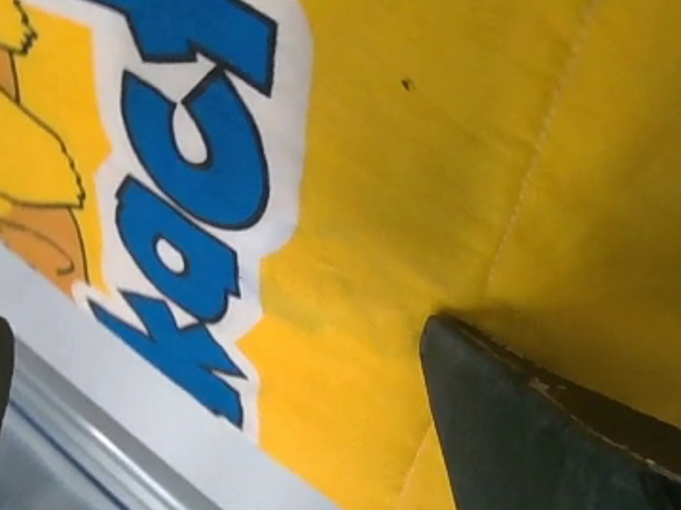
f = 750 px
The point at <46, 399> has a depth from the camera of 38 cm.
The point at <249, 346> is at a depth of 20 cm.
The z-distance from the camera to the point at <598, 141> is 10 cm.
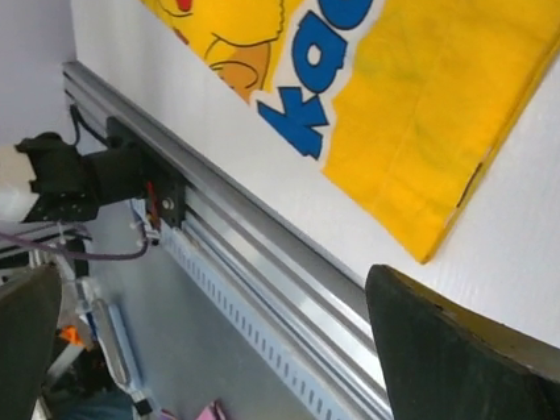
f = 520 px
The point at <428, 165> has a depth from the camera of 27 cm.
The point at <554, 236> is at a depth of 23 cm.
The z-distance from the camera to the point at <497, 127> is 24 cm.
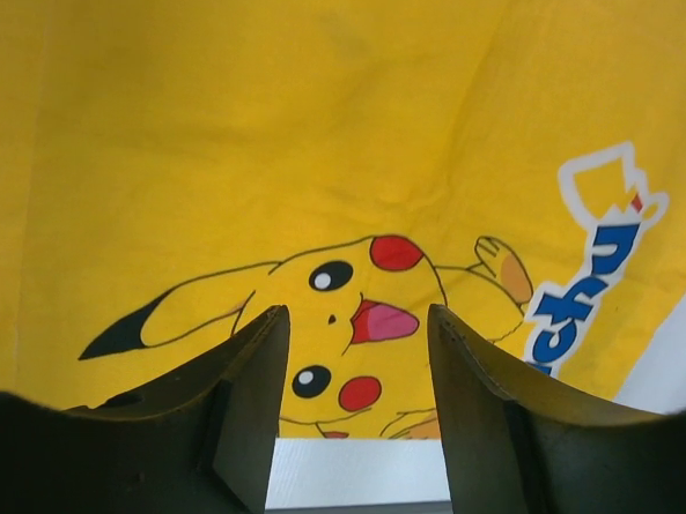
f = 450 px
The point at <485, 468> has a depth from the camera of 8 cm.
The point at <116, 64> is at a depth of 21 cm.
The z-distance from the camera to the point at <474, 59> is 26 cm.
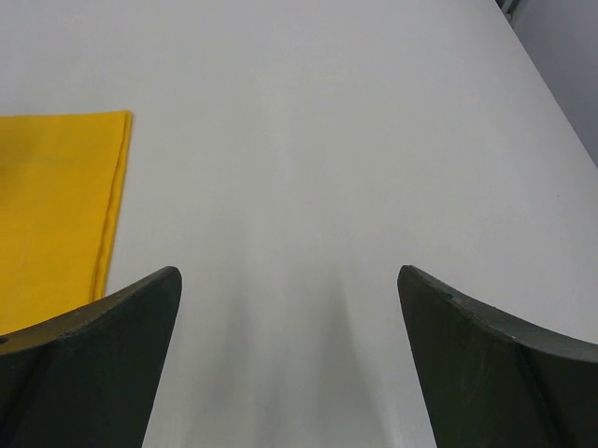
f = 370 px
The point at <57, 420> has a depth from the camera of 7 cm.
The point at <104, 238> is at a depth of 24 cm.
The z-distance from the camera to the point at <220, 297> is 22 cm.
